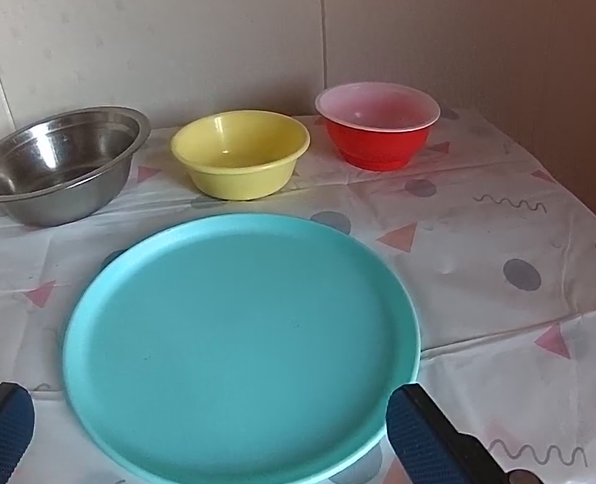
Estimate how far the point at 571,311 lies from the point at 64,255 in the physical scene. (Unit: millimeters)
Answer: About 374 mm.
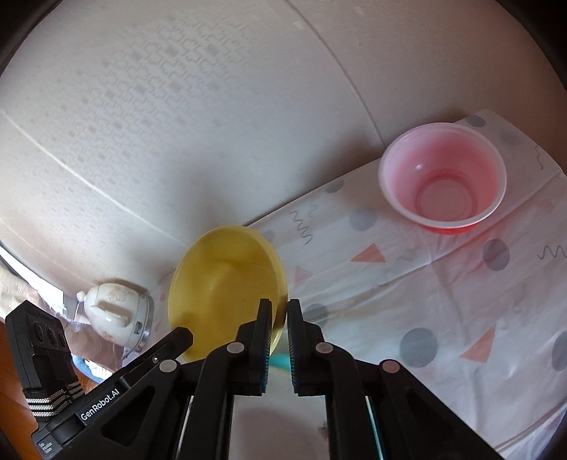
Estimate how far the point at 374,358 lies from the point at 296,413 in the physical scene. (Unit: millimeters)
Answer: About 82 mm.
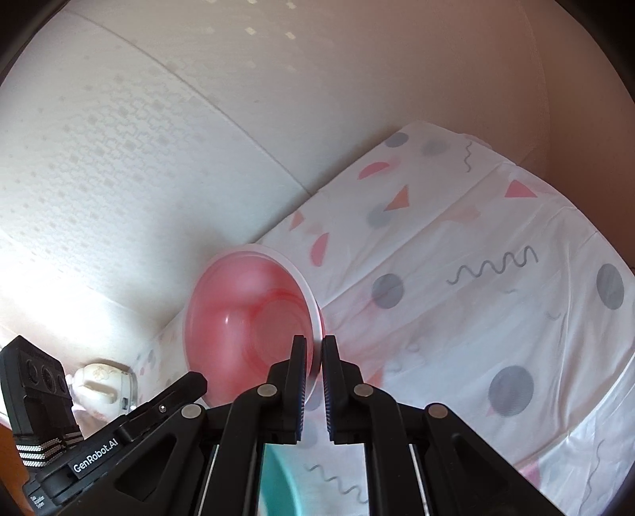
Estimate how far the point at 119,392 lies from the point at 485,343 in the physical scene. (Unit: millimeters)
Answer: About 654 mm.
